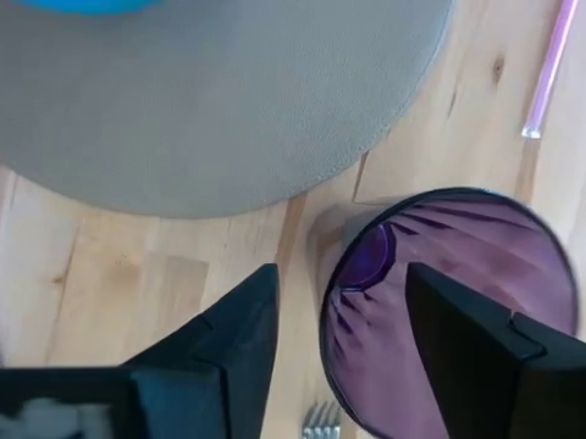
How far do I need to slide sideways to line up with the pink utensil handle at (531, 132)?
15.0 centimetres right, roughly.
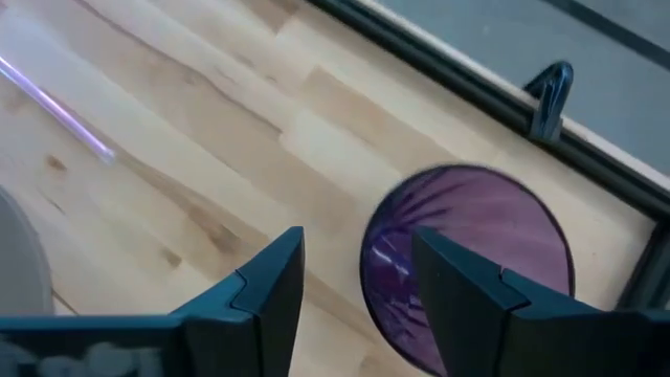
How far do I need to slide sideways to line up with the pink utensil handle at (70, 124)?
26.1 centimetres left, roughly.
